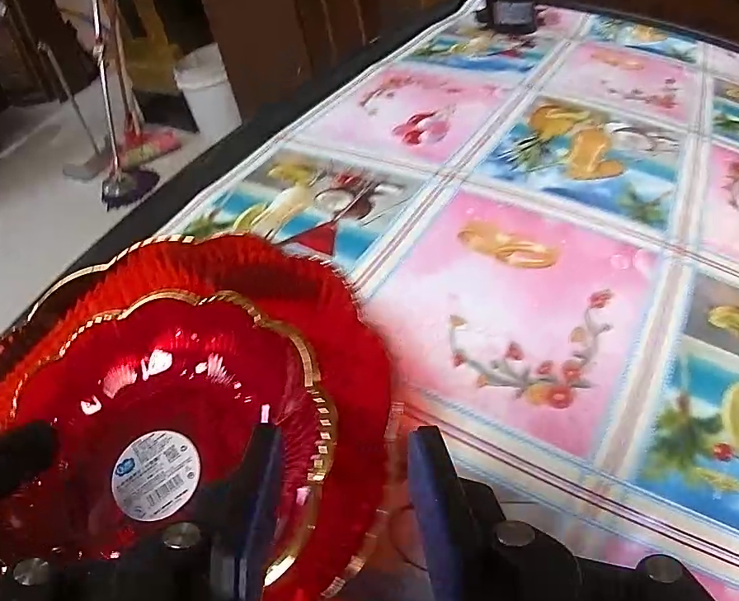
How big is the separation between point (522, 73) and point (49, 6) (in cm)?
367.9

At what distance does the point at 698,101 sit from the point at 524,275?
280mm

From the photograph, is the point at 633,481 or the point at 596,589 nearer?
the point at 596,589

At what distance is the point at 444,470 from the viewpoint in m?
0.099

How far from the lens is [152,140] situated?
1.988 meters

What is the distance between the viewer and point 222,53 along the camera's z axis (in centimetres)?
156.3

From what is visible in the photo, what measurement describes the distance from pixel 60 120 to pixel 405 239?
3287 millimetres

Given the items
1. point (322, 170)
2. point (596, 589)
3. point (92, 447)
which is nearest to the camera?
point (596, 589)

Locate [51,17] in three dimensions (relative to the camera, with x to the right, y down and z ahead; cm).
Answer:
(-217.1, -198.6, 260.9)

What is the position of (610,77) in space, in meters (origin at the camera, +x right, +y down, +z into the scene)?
(0.216, -0.197, 0.384)

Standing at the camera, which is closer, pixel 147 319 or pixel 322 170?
pixel 147 319

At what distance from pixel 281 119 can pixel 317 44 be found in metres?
1.173

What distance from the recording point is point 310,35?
1.358m

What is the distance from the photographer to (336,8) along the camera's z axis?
130.9 cm

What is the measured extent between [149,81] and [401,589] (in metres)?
2.373

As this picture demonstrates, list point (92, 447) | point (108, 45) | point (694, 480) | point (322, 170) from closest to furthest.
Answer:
point (694, 480), point (92, 447), point (322, 170), point (108, 45)

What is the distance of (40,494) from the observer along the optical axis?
6.95 inches

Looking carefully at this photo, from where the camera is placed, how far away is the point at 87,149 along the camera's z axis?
2.195 m

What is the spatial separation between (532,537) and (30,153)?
3.220m

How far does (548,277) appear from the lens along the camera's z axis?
24.1 centimetres

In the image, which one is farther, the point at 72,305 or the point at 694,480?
the point at 72,305

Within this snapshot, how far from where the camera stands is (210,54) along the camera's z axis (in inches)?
69.07

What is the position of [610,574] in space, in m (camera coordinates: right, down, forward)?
(0.043, 0.048, 0.073)
